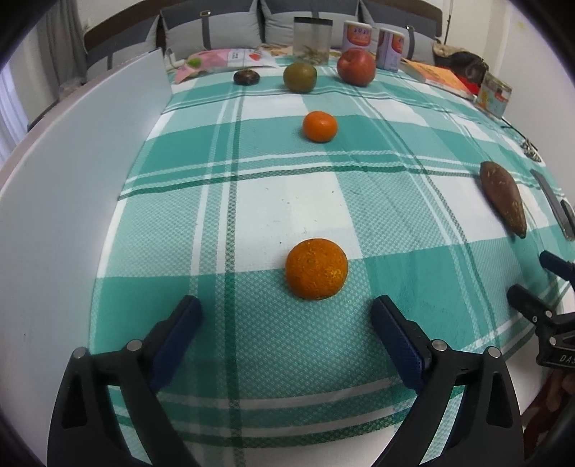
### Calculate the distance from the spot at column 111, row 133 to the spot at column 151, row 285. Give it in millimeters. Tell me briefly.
I get 152 millimeters.

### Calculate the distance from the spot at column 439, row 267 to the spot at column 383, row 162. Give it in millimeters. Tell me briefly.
I get 104 millimeters.

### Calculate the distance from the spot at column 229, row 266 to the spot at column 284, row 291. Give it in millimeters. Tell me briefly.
I get 35 millimeters.

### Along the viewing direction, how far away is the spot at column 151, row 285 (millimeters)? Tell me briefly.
Estimated at 118 millimeters.

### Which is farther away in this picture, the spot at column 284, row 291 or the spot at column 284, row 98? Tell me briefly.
The spot at column 284, row 98 is more distant.

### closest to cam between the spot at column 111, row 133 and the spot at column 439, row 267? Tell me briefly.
That's the spot at column 439, row 267.

